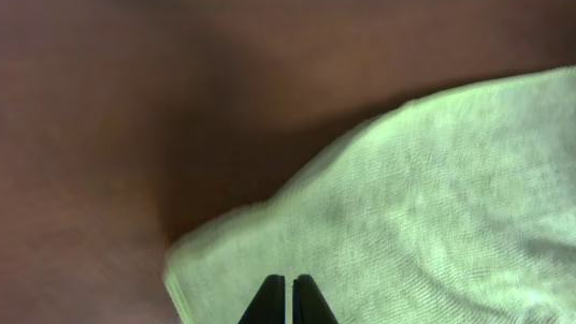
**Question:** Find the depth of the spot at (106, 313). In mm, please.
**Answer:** 159 millimetres

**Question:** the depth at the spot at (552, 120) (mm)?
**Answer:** 236 millimetres

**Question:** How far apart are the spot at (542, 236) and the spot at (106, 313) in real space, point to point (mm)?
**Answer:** 250 millimetres

